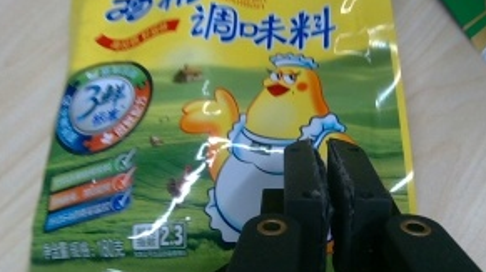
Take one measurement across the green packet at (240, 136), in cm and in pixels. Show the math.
Real size ≈ 13.1 cm
Edge pixels: (55, 136), (408, 136)
Size in the image = 408 - 55 = 353 px
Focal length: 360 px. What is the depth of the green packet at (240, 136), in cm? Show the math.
Depth = focal length × real size / size in the image = 360 × 13.1 / 353 = 13.4 cm
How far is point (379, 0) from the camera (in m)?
0.147
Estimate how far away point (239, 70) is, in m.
0.138
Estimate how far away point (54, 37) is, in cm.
18.2
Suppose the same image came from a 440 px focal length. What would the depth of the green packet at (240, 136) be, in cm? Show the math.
Depth = focal length × real size / size in the image = 440 × 13.1 / 353 = 16.3 cm
